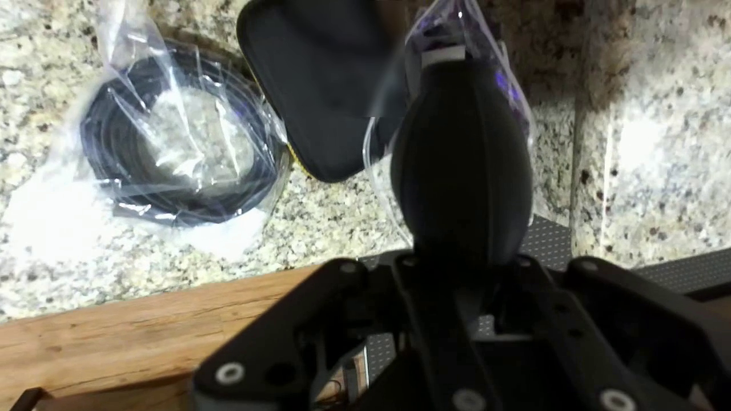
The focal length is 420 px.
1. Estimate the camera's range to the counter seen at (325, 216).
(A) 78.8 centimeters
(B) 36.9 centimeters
(B) 36.9 centimeters
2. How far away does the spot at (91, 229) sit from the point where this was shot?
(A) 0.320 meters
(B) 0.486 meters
(A) 0.320 meters
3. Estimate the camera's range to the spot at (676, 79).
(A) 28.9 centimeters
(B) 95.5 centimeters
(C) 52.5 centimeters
(A) 28.9 centimeters
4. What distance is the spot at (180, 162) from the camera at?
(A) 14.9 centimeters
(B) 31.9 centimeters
(B) 31.9 centimeters
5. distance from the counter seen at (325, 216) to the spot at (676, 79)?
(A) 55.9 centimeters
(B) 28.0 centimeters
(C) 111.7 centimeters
(B) 28.0 centimeters
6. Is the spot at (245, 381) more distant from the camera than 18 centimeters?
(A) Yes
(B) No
(B) No
